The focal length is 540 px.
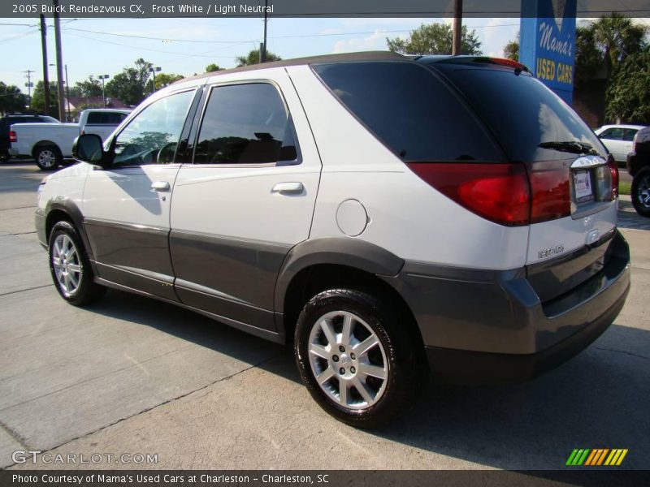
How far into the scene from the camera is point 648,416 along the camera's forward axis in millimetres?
2914

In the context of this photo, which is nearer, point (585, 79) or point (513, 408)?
point (513, 408)

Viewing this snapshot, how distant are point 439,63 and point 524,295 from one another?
1.19 meters

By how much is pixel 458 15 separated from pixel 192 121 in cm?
1015

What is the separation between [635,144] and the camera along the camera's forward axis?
9055mm

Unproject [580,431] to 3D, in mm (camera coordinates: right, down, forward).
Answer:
(1323, 974, 2789)

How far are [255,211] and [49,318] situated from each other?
101 inches

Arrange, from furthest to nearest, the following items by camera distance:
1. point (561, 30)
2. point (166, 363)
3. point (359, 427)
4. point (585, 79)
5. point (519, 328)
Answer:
point (585, 79) > point (561, 30) > point (166, 363) > point (359, 427) > point (519, 328)

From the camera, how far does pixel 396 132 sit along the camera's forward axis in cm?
258

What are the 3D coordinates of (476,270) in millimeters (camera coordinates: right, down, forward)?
(645, 116, 2295)

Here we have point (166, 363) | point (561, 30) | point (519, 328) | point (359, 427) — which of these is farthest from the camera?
point (561, 30)

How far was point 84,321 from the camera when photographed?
4.50m

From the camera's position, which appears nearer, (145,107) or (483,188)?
(483,188)

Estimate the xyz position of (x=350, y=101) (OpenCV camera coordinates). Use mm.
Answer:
(132, -731, 2777)

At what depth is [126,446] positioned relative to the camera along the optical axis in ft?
8.95

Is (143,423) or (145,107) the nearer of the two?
(143,423)

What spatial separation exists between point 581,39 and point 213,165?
34466mm

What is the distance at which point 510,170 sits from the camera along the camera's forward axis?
7.48ft

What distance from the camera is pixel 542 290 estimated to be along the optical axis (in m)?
2.40

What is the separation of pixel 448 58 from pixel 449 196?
2.80ft

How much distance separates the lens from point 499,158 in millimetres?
2305

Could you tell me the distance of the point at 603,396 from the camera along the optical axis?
3137 mm

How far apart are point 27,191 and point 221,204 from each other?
11.6 metres
